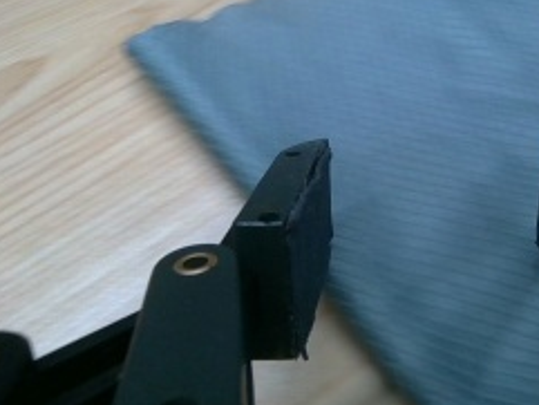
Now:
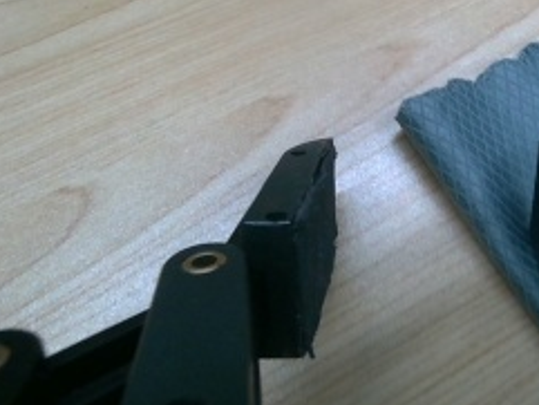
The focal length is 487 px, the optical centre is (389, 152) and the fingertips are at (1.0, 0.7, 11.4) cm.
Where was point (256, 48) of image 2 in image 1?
[17, 22]
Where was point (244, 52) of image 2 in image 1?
[6, 27]
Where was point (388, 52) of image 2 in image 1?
[138, 13]
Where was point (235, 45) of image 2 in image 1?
out of view
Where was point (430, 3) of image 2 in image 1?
out of view
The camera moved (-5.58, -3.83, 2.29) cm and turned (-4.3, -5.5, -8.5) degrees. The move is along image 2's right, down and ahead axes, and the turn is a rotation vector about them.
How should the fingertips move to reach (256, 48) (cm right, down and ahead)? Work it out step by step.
Same point in image 1: (17, 22)
Lens distortion: small
With the camera's turn undone = (17, 22) rotated by (4.3, 5.5, 8.5) degrees = (102, -57)
Shift in x = 102 - 256 = -154 px
Pixels from centre = 102 - 389 = -287 px
Depth = (focal length * move right - pixels from centre * move ahead) / shift = (487 * (-5.58) - (-287) * 2.29) / (-154) = (-2717.46 - (-657.23)) / (-154) = -2060.23 / (-154) = 13.4 cm
Right of the camera = (x - centre x) * depth / focal length = (256 - 389) * 13.4 / 487 = -3.7 cm
Down from the camera = (y - centre y) * depth / focal length = (48 - 152) * 13.4 / 487 = -2.9 cm
From the fingertips = (right, down, depth) - fingertips = (-3.7, -2.9, 13.4) - (1.0, 0.7, 11.4) = (-4.7, -3.6, 2.0) cm
Would closing now pinch that exact spot? no
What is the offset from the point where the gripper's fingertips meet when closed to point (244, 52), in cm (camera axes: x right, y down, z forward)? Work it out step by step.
Same point in image 1: (6, 27)
Lens distortion: small
With the camera's turn undone = (6, 27) rotated by (4.3, 5.5, 8.5) degrees = (92, -53)
Shift in x = 92 - 244 = -152 px
Pixels from centre = 92 - 389 = -297 px
Depth = (focal length * move right - pixels from centre * move ahead) / shift = (487 * (-5.58) - (-297) * 2.29) / (-152) = (-2717.46 - (-680.13)) / (-152) = -2037.33 / (-152) = 13.4 cm
Right of the camera = (x - centre x) * depth / focal length = (244 - 389) * 13.4 / 487 = -4.0 cm
Down from the camera = (y - centre y) * depth / focal length = (52 - 152) * 13.4 / 487 = -2.8 cm
From the fingertips = (right, down, depth) - fingertips = (-4.0, -2.8, 13.4) - (1.0, 0.7, 11.4) = (-5.0, -3.5, 2.0) cm
Would closing now pinch that exact spot? no
